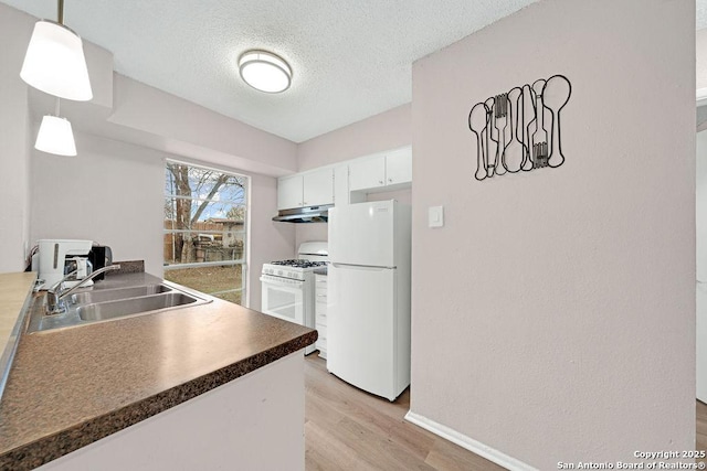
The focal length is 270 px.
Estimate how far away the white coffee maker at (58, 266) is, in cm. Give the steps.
Edge pixels: (33, 264), (90, 264)
Actual span ≈ 33.7 cm
Span in pixels = 90 - 33 = 57 px
Distance from the camera = focal length × actual span / span in pixels = 270 × 33.7 / 57 = 159.6 cm
